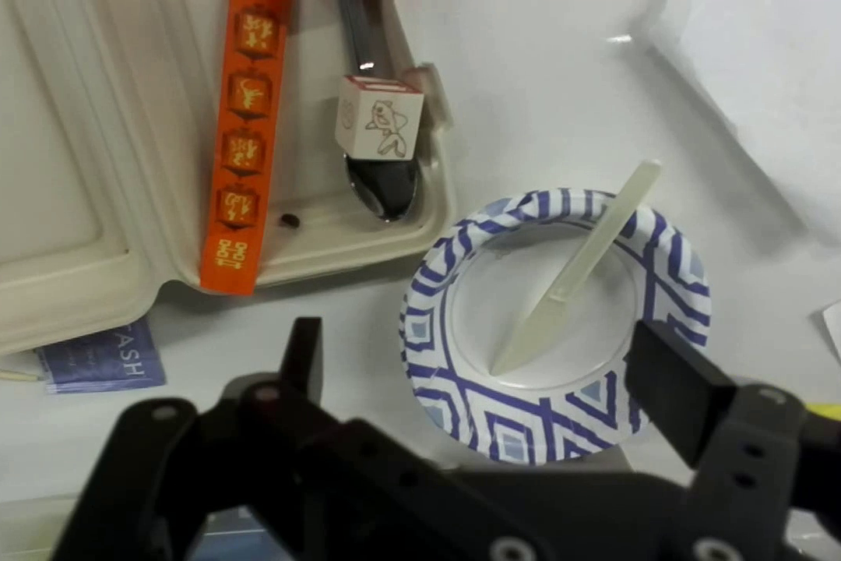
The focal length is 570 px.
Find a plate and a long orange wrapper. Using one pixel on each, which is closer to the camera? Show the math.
Plate: pixel (544, 414), depth: about 32.5 cm
Long orange wrapper: pixel (233, 236), depth: about 28.8 cm
Compare the depths: 28.8 < 32.5
Closer: long orange wrapper
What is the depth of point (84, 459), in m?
0.387
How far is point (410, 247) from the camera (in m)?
0.282
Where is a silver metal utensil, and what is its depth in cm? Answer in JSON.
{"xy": [381, 180], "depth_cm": 27.2}
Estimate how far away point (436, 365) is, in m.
0.307
